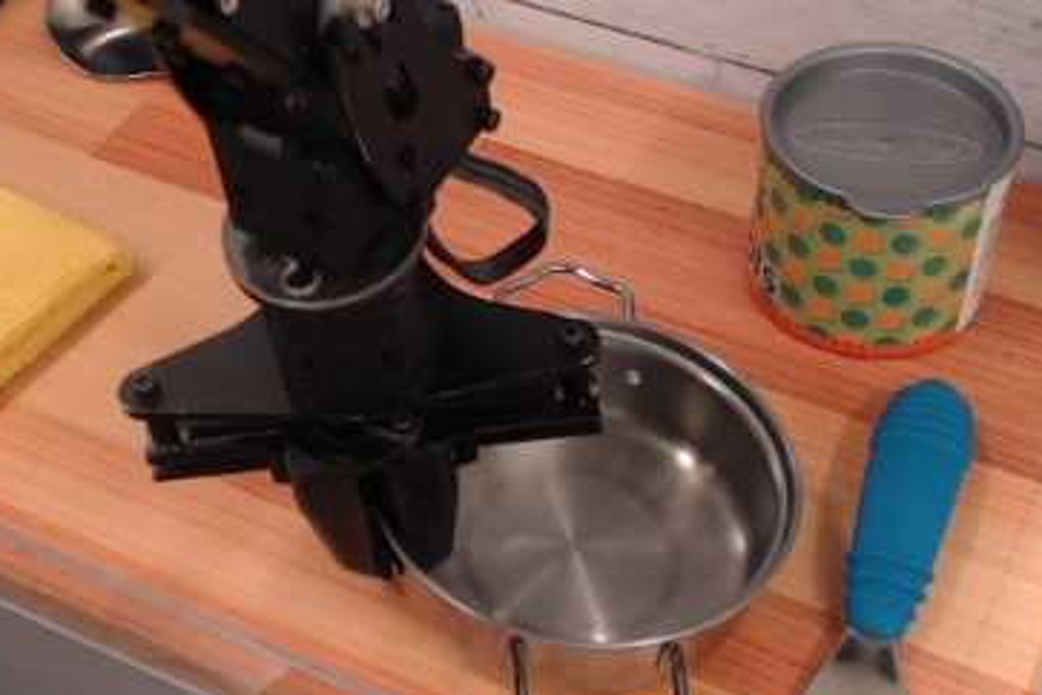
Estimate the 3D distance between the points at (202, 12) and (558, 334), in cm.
14.4
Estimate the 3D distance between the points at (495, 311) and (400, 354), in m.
0.033
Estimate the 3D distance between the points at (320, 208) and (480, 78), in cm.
4.1
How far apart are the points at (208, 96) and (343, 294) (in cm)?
4.4
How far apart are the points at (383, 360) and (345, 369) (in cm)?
0.8
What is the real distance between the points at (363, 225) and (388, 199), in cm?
0.7
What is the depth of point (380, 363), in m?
0.357
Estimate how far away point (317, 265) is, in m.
0.332
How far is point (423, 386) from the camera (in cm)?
36.7
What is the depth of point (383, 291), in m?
0.331
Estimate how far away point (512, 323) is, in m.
0.378
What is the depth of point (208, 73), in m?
0.322
